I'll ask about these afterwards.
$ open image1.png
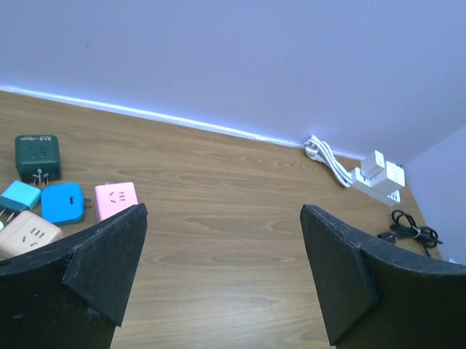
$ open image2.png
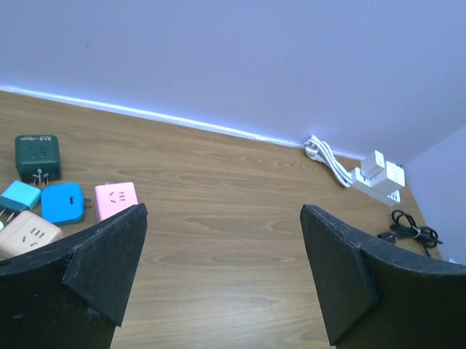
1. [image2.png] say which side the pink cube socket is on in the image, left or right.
left
